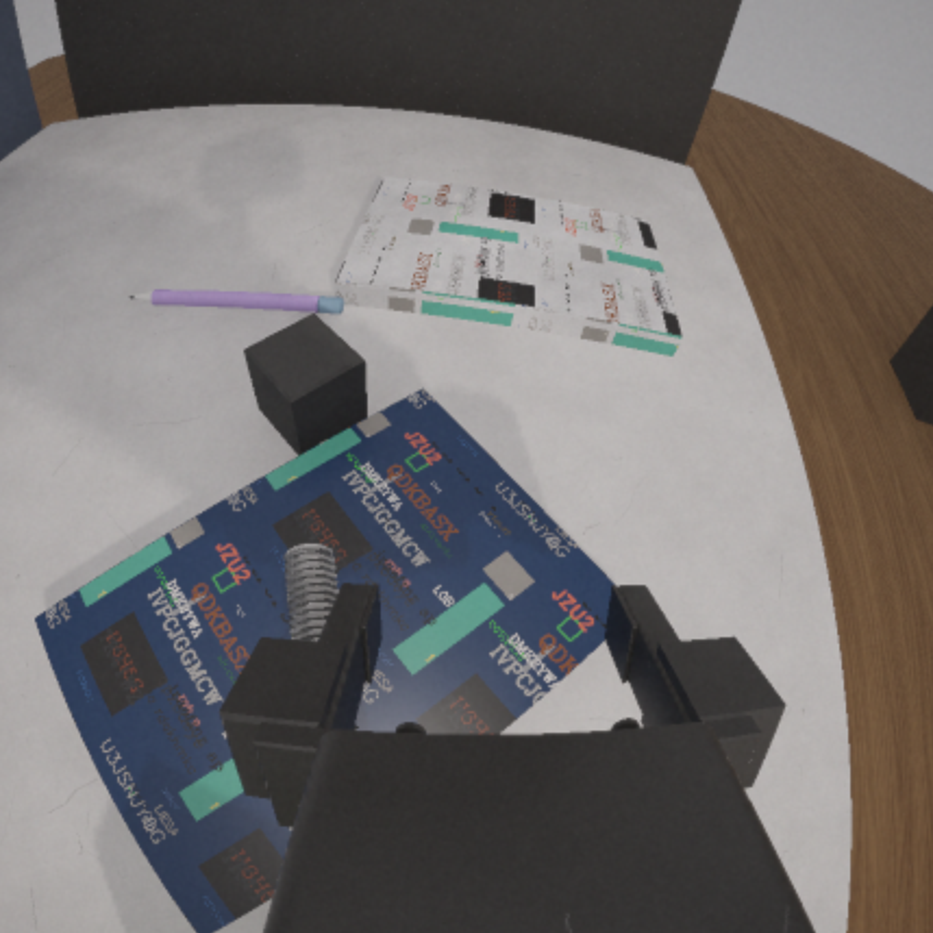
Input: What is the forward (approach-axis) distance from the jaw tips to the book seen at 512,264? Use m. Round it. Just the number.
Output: 0.16
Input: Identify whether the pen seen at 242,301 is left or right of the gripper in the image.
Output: left
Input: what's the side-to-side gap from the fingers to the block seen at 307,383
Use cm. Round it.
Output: left 6
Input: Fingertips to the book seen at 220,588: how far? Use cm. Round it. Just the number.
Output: 9
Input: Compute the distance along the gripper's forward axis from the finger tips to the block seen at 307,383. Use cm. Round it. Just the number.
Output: 5
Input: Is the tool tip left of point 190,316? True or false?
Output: false
